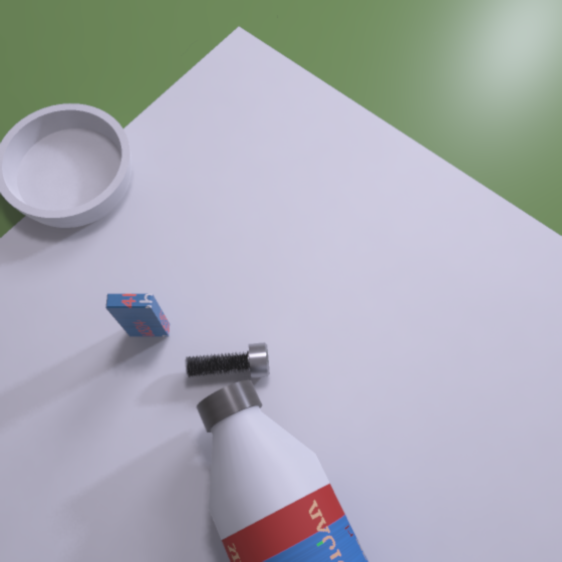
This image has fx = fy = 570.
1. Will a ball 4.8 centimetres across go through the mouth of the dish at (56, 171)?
Yep
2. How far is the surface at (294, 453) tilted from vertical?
About 39 deg
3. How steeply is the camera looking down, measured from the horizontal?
About 68 deg
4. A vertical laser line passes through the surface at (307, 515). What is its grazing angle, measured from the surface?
About 67 deg
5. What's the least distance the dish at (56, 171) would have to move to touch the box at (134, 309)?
About 6.8 centimetres
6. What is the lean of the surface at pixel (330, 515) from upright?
About 42 deg
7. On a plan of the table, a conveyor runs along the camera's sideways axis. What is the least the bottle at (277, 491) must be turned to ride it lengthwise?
About 64 deg
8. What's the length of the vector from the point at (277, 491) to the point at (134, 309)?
About 11.0 centimetres
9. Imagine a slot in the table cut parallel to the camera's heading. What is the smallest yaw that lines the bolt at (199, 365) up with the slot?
About 84 deg
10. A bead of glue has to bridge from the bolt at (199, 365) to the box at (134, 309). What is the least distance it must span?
About 1.8 centimetres
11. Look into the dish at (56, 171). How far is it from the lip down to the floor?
About 1.5 centimetres
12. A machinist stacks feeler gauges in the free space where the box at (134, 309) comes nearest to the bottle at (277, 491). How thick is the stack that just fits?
About 4.9 centimetres
